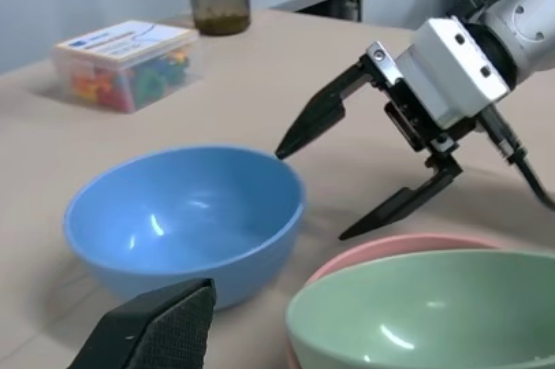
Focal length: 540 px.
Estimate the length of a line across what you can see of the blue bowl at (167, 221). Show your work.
Actual size ≈ 13.5 cm
Edge pixels: (66, 211), (295, 234)
Size in pixels = sqrt((295 - 66)^2 + (234 - 211)^2) = 230 px
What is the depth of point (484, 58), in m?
0.297
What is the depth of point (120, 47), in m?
0.574
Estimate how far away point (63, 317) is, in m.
0.327
